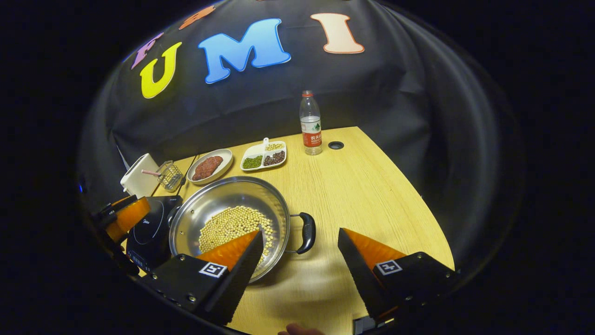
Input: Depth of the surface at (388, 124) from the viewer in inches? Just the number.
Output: 22.5
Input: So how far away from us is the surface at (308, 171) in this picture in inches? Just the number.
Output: 16.6
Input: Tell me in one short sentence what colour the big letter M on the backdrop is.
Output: The letter M is blue.
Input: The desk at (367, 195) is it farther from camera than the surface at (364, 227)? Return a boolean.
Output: true
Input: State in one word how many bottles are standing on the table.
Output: One
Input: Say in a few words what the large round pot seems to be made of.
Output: Shiny metal, likely stainless steel
